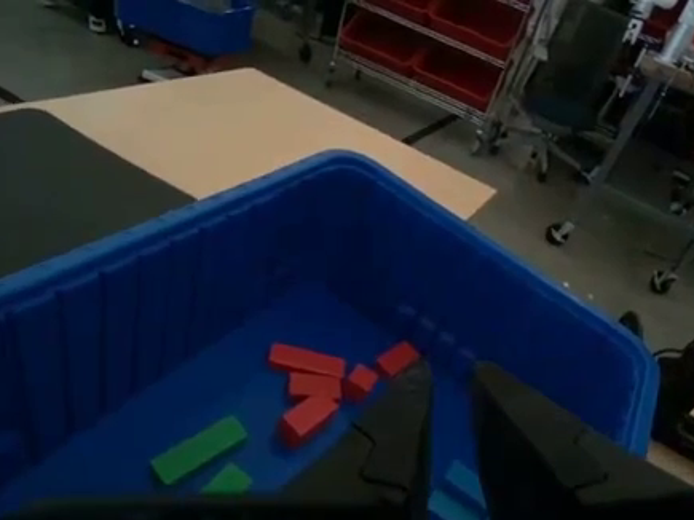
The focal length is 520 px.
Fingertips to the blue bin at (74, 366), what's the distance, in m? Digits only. 0.399
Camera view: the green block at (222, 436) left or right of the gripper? left
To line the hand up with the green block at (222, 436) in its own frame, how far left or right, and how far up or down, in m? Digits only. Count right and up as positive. -0.189, -0.247
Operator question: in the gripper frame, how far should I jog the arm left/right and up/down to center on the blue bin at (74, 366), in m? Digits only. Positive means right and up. -0.271, -0.136
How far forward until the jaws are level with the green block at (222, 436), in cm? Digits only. 32.4
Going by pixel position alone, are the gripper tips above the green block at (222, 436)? yes
